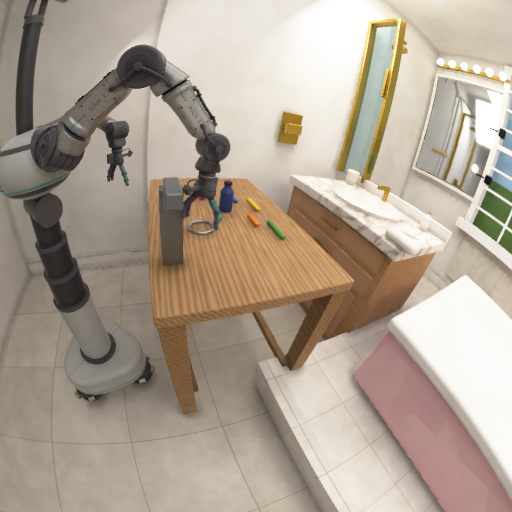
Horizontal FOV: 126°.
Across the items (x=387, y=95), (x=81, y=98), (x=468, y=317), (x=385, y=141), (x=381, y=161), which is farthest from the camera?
(x=381, y=161)

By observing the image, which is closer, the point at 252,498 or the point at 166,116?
the point at 252,498

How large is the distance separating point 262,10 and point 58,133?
1596mm

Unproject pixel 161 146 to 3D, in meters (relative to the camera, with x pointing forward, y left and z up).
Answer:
(1.309, 0.614, 0.711)

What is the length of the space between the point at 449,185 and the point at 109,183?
3.226 m

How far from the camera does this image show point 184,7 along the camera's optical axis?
0.773 m

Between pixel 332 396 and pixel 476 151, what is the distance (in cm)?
268.3

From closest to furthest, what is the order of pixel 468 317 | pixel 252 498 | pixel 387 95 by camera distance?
1. pixel 252 498
2. pixel 468 317
3. pixel 387 95

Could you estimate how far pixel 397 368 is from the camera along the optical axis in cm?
73.2

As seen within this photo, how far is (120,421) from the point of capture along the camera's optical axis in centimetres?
77.8

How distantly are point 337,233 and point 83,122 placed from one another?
1237mm

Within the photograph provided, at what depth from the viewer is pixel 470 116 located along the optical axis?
54.81 inches

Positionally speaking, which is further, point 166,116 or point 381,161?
point 381,161

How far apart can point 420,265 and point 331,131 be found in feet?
4.201

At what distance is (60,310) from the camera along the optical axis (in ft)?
1.919

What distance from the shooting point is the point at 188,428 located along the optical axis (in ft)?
2.786

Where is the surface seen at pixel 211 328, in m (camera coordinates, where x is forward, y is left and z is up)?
(1.382, 0.277, -0.452)

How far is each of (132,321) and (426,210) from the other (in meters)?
3.204

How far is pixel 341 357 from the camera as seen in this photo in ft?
3.552

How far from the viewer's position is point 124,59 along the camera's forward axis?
241 millimetres

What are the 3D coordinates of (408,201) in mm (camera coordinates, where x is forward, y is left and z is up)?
(2518, -1986, 710)

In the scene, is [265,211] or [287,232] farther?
[265,211]

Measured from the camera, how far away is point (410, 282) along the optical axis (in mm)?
1235
